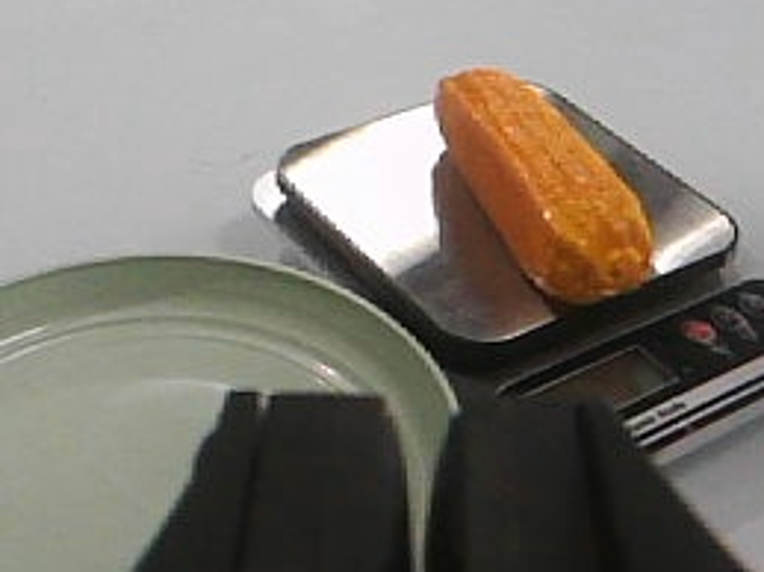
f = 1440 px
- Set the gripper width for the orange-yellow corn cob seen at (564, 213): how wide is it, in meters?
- 0.045 meters
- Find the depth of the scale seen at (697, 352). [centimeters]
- 50.1 centimeters
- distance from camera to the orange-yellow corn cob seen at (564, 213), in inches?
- 18.8 inches
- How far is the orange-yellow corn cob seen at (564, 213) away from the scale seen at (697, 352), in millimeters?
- 72 millimeters
